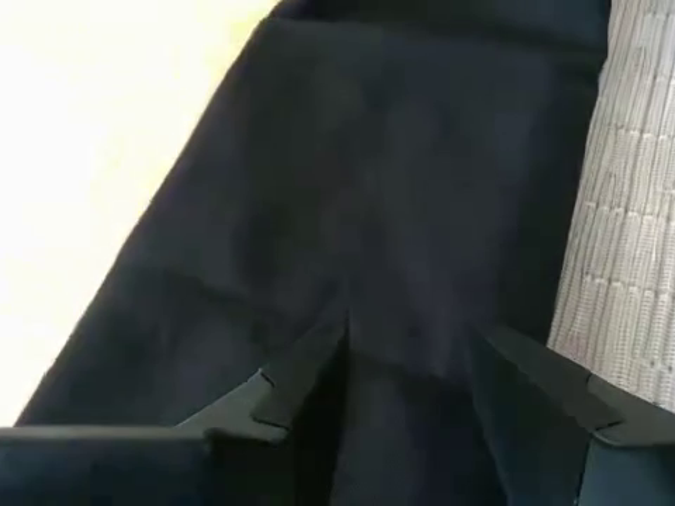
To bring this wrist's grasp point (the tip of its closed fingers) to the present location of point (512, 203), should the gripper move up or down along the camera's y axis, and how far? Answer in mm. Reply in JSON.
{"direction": "up", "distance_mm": 36}

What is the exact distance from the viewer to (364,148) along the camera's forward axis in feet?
0.512

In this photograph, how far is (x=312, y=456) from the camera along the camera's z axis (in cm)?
6.7

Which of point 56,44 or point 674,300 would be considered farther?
point 56,44

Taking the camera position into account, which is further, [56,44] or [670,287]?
[56,44]

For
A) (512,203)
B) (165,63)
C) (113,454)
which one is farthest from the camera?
(165,63)

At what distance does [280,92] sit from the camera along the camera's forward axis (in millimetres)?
171

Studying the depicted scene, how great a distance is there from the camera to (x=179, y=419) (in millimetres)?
132

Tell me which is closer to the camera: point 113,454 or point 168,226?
point 113,454

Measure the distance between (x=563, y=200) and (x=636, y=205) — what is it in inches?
0.95

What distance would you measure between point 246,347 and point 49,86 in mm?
174

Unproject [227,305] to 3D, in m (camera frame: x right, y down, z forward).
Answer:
(-0.034, 0.016, 0.143)

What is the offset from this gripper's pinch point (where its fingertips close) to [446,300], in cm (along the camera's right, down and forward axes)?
(1.5, -0.7, 2.1)

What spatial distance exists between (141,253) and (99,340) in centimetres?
3.0

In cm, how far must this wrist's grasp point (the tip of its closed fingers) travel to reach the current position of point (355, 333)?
2.7

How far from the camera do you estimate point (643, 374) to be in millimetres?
117

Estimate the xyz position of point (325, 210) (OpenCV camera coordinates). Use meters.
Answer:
(-0.004, -0.014, 0.150)

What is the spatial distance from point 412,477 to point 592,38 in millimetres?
162

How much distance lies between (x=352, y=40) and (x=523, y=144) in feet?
0.249

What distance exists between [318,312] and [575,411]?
3.40 inches

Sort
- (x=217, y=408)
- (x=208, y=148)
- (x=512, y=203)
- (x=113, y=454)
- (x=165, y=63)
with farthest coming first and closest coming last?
(x=165, y=63)
(x=208, y=148)
(x=512, y=203)
(x=217, y=408)
(x=113, y=454)

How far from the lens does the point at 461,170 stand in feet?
0.472

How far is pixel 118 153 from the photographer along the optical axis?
192 millimetres

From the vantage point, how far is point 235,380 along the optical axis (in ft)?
0.437

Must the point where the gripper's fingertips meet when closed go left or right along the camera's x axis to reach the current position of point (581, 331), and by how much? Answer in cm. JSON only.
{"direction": "right", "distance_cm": 5.3}

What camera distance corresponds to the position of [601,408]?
6.0 centimetres

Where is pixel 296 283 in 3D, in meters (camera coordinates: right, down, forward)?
(-0.013, 0.009, 0.142)
